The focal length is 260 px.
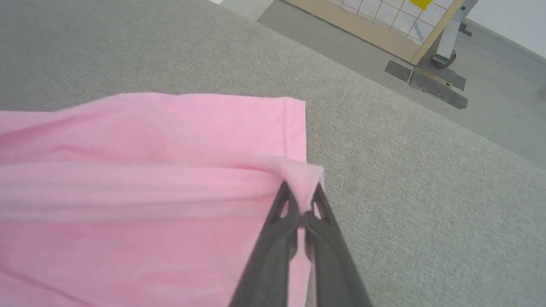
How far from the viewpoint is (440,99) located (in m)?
0.659

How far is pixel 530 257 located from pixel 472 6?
67.1cm

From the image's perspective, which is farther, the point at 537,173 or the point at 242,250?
the point at 537,173

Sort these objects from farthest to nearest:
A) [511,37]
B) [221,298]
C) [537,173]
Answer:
[511,37]
[537,173]
[221,298]

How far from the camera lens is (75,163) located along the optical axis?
181mm

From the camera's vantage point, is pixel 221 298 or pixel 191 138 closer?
pixel 221 298

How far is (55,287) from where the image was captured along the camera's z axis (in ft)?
0.525

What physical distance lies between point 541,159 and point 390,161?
0.704 meters

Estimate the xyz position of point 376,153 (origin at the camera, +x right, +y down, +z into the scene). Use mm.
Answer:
(93, 0, 222)

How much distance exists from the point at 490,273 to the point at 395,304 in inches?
3.40

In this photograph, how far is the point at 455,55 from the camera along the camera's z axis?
2.140 ft

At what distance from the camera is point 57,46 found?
25.3cm

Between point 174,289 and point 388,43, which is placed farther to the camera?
point 388,43

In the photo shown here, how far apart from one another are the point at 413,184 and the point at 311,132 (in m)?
0.099

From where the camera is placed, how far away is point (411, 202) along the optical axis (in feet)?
0.673

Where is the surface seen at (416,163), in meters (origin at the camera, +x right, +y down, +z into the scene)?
(0.129, 0.009, 0.221)

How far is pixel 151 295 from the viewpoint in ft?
0.523

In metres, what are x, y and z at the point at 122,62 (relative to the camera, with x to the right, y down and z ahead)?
(-0.141, -0.085, 0.248)

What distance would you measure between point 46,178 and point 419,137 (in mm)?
296

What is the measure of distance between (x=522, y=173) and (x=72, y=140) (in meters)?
0.392

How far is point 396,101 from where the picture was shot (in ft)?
0.828

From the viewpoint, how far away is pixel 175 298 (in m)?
0.159

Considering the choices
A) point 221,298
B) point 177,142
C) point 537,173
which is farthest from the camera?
point 537,173
